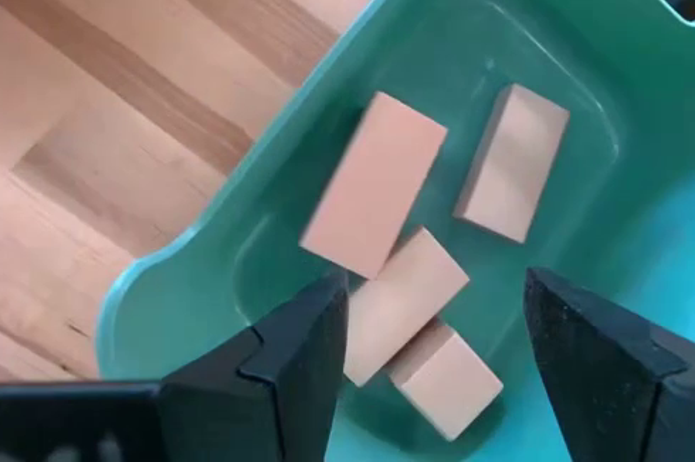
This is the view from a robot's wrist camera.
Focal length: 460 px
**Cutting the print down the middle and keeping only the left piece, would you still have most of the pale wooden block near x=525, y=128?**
No

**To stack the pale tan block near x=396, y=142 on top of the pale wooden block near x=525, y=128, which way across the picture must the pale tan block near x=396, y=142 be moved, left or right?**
Right

